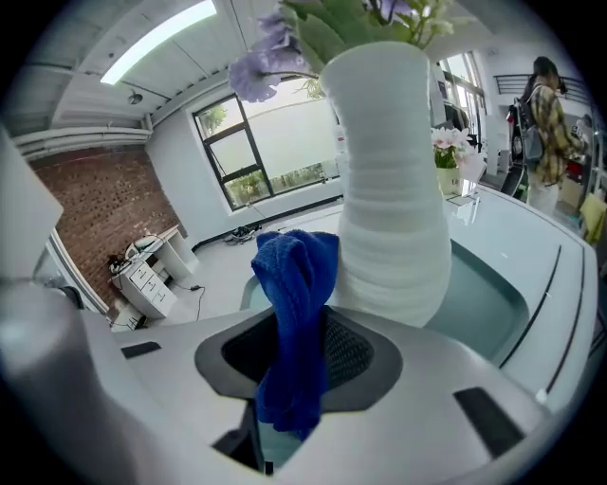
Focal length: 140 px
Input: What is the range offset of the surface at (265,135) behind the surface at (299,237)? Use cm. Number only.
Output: 225
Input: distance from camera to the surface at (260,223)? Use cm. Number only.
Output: 280
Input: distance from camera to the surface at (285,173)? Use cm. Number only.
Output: 274
